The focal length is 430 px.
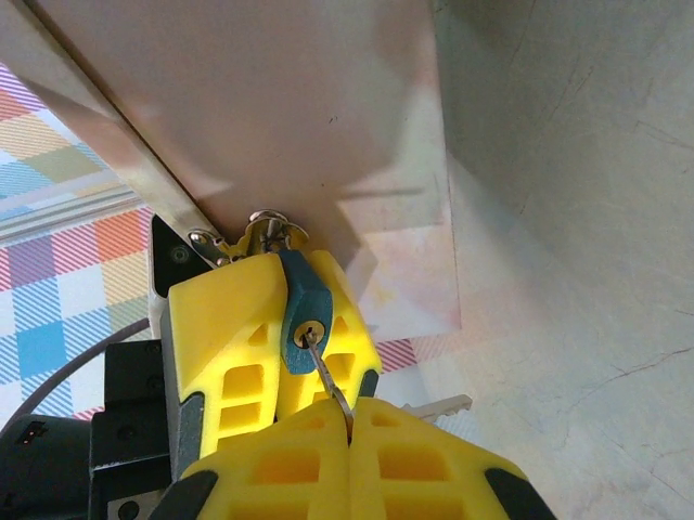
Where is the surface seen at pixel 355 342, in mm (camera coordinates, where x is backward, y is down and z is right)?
(-118, 23, 4)

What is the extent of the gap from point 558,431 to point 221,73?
241mm

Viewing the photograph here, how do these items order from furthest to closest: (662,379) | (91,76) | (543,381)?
(543,381) → (662,379) → (91,76)

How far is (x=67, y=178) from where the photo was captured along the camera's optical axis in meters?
0.75

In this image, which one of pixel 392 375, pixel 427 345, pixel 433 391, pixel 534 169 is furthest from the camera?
pixel 392 375

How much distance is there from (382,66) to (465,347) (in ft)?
1.04

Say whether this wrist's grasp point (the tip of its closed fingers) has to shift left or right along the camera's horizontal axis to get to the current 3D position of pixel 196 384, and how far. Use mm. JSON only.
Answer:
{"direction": "left", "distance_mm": 36}

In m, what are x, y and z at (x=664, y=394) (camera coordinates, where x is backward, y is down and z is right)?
(-0.141, 0.045, 0.107)

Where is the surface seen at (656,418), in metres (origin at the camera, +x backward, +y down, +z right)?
(-0.148, 0.055, 0.110)

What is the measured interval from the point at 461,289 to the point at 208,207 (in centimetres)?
25.2

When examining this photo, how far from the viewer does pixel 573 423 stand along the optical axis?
0.692 feet

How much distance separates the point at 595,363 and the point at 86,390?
823mm

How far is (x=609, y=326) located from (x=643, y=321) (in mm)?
19

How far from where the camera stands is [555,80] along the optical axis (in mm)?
149

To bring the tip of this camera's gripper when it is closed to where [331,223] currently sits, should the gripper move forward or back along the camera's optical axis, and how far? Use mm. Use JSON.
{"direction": "forward", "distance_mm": 37}

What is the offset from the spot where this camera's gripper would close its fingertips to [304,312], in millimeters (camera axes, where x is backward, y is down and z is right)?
(-11, -23, -11)

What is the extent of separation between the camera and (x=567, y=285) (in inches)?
7.07

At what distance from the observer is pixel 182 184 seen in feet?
0.36

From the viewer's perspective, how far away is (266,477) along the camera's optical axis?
0.235ft

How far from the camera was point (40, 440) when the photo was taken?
195 millimetres

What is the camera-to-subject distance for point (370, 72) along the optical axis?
9.0cm

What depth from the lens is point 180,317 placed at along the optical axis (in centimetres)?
11.1

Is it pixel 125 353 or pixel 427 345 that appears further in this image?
pixel 427 345

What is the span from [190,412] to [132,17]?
8.6 centimetres

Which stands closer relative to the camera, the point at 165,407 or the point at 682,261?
the point at 682,261

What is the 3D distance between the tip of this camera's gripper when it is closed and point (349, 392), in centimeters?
3.3

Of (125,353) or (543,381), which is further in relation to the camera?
(543,381)
